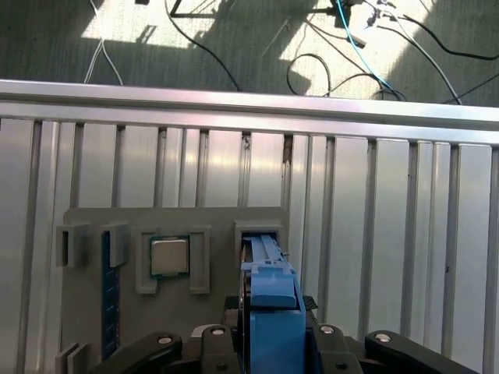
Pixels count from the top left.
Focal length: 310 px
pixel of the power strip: No power strip visible.
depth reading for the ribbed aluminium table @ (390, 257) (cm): 29
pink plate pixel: Not in frame.
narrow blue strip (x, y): (105, 296)
